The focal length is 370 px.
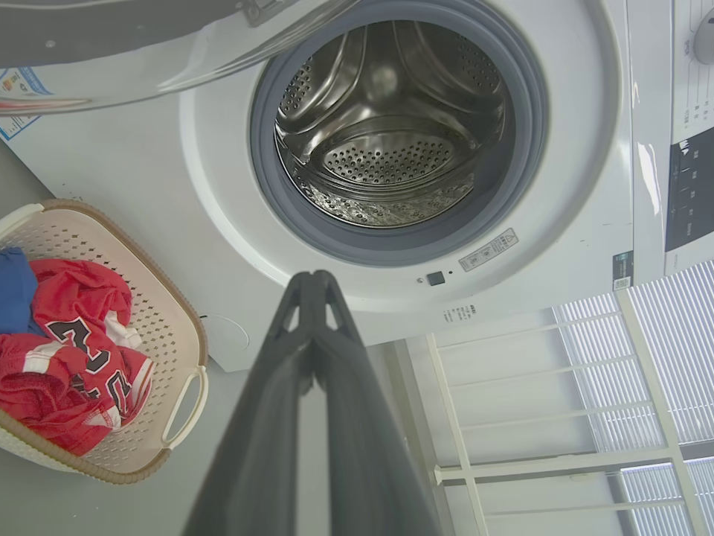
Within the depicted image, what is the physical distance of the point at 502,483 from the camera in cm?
189.5

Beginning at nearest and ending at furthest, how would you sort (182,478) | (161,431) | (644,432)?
(161,431)
(182,478)
(644,432)

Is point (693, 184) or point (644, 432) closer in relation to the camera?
point (693, 184)

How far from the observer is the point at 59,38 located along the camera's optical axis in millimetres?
221

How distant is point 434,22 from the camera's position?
14.09 inches

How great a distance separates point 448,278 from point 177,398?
1.380 feet

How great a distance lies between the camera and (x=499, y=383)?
6.481ft

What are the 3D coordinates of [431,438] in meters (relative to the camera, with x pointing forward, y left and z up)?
(2.088, -0.411, -0.948)

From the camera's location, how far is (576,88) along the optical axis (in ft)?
1.267

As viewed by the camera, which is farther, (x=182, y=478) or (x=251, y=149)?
(x=182, y=478)

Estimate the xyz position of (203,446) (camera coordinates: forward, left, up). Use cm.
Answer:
(66.1, 28.5, -33.2)

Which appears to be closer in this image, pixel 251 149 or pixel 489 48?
pixel 489 48

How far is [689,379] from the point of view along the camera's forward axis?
159.3 cm

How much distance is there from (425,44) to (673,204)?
47.3cm

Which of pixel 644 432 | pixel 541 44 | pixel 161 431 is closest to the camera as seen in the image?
pixel 541 44

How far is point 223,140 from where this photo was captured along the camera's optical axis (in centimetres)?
44.1

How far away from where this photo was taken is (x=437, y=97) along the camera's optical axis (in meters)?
0.732

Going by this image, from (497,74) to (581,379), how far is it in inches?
73.80

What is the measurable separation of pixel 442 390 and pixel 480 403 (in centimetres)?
20.8

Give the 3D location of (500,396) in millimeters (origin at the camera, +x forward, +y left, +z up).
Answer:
(1960, -739, -665)

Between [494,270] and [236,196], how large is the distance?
0.380m

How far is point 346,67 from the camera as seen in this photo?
0.723m

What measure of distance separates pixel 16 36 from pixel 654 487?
2.395 meters
